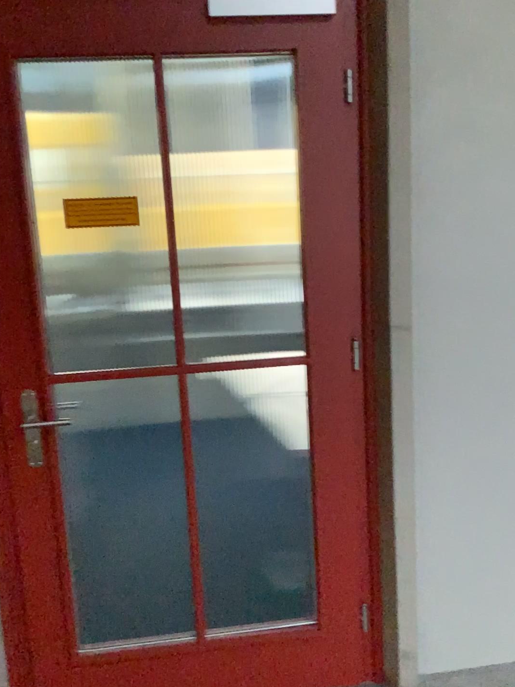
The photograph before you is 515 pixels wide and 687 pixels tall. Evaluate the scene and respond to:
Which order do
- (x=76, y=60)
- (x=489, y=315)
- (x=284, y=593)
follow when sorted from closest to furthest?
(x=76, y=60), (x=489, y=315), (x=284, y=593)

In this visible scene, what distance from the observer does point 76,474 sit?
227 cm

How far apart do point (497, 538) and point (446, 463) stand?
0.31 m

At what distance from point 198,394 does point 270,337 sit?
272 millimetres

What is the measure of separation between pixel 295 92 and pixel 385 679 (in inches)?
72.2

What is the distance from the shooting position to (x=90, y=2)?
2.04 m

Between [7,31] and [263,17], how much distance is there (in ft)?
2.24

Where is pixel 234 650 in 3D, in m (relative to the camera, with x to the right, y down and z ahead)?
(-0.07, 0.97, 2.43)

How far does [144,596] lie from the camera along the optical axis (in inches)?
94.1

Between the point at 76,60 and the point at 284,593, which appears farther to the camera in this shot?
the point at 284,593

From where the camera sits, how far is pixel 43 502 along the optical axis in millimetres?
2276

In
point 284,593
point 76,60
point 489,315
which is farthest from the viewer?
point 284,593

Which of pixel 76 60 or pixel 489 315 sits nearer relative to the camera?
pixel 76 60

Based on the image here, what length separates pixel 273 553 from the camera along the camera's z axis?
2.38 m

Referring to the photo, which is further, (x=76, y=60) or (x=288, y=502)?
(x=288, y=502)

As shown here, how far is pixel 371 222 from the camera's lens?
2.18 m

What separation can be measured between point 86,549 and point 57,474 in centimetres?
26

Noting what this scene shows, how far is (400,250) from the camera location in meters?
2.16

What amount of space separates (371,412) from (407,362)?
0.20 metres

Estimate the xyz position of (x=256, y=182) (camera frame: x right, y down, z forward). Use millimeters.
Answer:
(-4, -460, 2183)

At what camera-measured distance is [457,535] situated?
239cm

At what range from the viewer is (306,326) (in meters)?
2.26

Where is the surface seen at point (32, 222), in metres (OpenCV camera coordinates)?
(-0.62, -0.34, 2.12)
